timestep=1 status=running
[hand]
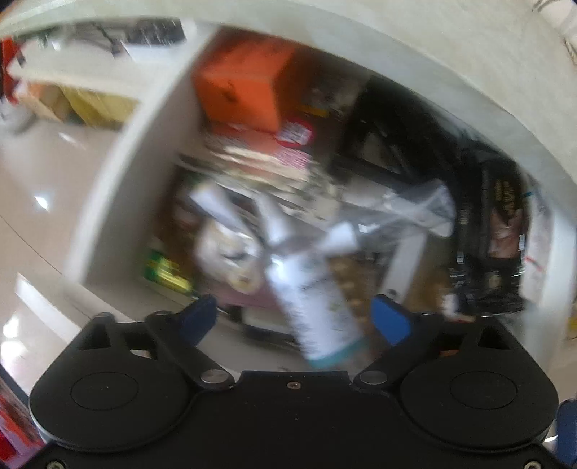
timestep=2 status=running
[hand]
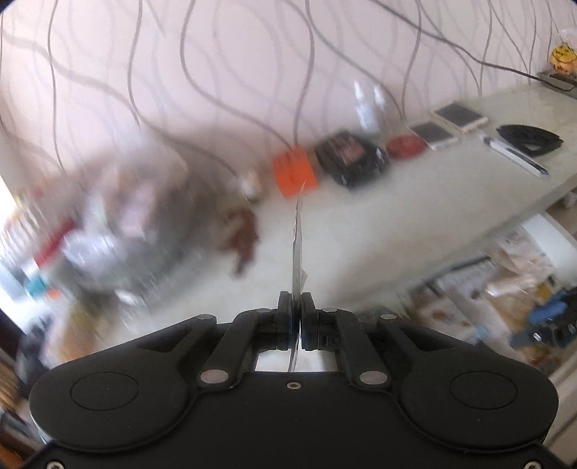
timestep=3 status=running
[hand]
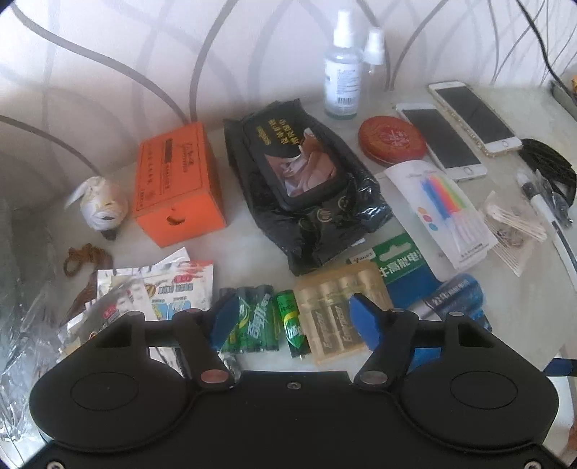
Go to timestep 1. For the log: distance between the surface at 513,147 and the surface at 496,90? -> 1.4 inches
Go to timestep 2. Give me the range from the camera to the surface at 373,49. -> 17.8 inches
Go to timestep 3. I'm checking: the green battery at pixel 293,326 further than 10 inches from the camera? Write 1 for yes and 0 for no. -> 0
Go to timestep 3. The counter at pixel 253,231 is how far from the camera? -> 8.5 inches
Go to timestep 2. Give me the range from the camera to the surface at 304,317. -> 4.1 inches
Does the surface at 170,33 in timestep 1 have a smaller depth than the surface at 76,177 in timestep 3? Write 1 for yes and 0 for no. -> 1
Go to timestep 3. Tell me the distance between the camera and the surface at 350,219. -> 7.7 inches
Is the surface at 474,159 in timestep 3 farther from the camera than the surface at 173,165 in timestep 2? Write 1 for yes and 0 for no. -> 0
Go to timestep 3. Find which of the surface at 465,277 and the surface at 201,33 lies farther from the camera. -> the surface at 201,33
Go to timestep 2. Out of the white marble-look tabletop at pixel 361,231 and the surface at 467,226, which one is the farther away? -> the white marble-look tabletop at pixel 361,231
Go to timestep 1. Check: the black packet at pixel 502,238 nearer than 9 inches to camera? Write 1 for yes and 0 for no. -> 1
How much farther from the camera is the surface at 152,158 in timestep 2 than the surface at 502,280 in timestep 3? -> 9.0 inches
